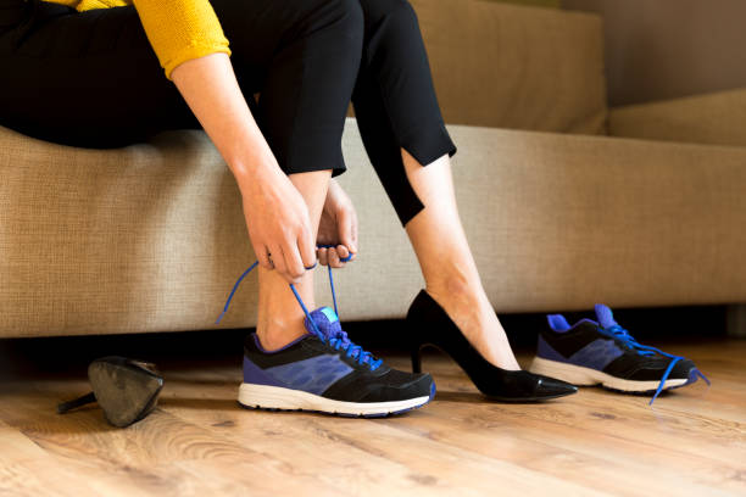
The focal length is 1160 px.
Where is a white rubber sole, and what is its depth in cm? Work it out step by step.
Pixel: (318, 403)
Endpoints: (240, 396), (426, 403)
Size in pixels = √((426 - 240)² + (403 - 396)²) = 186 px
Real size ≈ 24.4 cm
Distance from the camera = focal length · real size / size in pixels = 1160 · 24.4 / 186 = 152.2 cm
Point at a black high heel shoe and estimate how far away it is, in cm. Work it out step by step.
Pixel: (472, 359)
Endpoints: (407, 317), (563, 396)
Size in pixels = √((563 - 407)² + (396 - 317)²) = 175 px
Real size ≈ 24.3 cm
Distance from the camera = focal length · real size / size in pixels = 1160 · 24.3 / 175 = 161.1 cm
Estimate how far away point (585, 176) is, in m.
2.129
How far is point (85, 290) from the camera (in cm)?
166.8
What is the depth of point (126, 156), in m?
1.691
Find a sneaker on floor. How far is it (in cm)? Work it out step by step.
Pixel: (328, 375)
Endpoints: (245, 363), (433, 390)
Size in pixels = √((433 - 245)² + (390 - 363)²) = 190 px
Real size ≈ 24.7 cm
Distance from the camera = focal length · real size / size in pixels = 1160 · 24.7 / 190 = 150.8 cm
